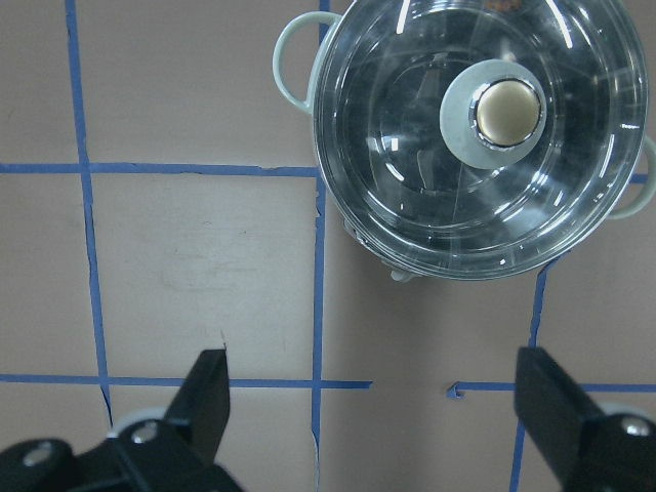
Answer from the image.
In camera coordinates, pixel (324, 414) has a depth of 55.3cm.
The distance of pixel (576, 21) from pixel (250, 95) is about 28.5cm.
As the crow flies, pixel (436, 433) to pixel (590, 437) is 49.3cm.
Taking pixel (590, 437) as the reference, pixel (295, 217) is farther away by 39.2cm.
